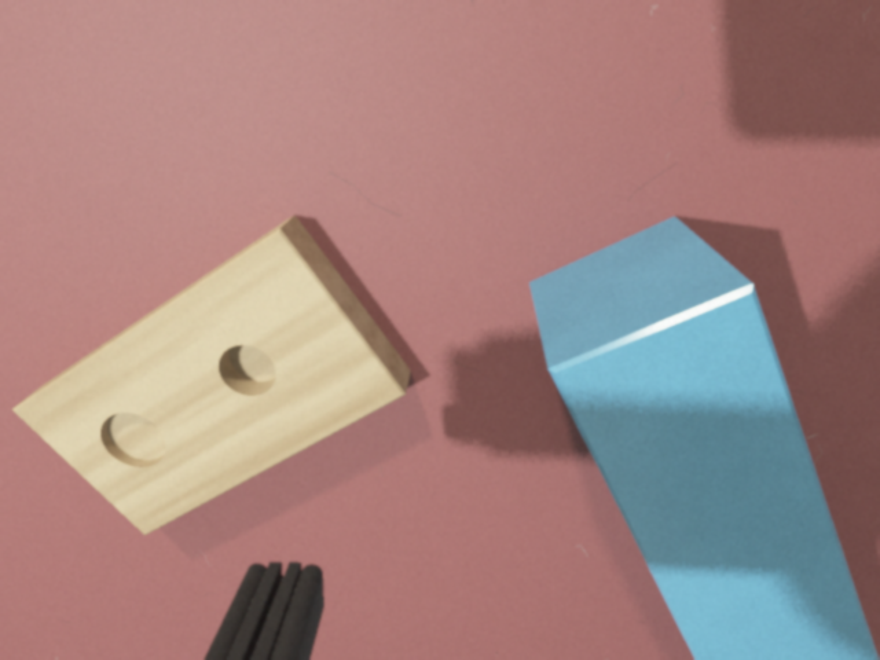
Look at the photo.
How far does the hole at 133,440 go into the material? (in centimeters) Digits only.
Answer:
0.3
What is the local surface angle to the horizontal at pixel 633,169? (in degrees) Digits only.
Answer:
0
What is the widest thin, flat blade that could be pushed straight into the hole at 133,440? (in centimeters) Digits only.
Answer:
1.7
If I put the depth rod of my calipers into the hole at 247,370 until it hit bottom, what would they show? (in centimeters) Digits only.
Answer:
0.7
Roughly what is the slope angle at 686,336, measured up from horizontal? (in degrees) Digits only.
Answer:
0
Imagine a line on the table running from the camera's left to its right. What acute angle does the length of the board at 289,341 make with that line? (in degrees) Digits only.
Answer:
33
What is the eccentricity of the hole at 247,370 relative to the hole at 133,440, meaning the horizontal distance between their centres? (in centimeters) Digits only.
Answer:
3.8
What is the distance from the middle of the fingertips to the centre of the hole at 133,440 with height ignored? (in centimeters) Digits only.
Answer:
5.5
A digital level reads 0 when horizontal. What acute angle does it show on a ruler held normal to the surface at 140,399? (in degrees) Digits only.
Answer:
90
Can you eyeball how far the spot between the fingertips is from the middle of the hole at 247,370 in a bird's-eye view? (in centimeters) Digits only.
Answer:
2.6
